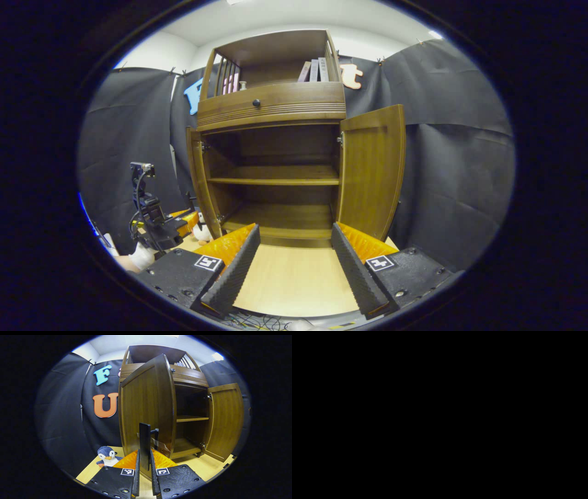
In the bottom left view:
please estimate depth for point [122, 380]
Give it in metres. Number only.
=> 0.289
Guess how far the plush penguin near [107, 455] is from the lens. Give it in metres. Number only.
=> 0.284
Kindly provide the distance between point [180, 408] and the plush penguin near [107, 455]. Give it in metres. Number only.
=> 0.706
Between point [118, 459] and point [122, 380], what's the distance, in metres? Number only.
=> 0.498
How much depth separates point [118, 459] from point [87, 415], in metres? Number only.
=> 0.268
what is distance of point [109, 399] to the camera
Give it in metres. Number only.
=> 0.672
